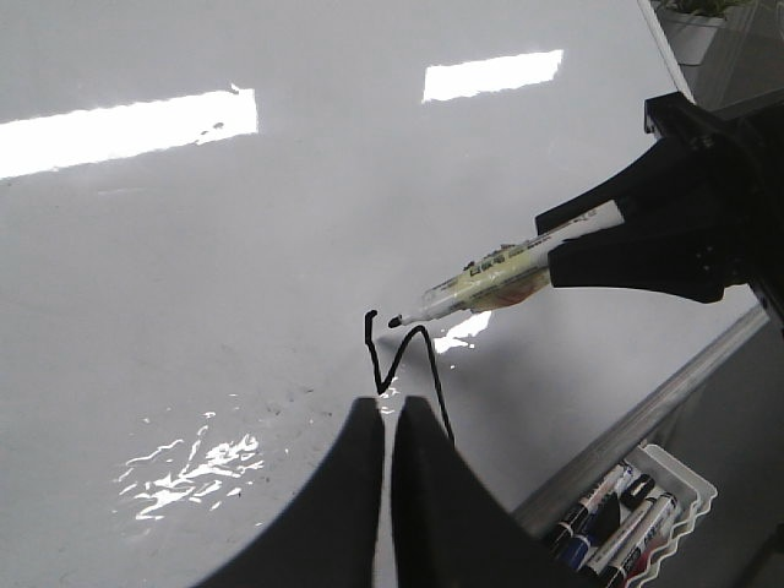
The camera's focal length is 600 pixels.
[request] Estimate the left/right move needed to align the gripper with the marker at <494, 282>. I need it in cm. Roughly is fine.
[reply] right by 5
[request] Determine if the end effector, advanced 7.4 cm along its pointing direction, would still be short of the marker at <494, 282>. Reply YES or NO.
[reply] YES
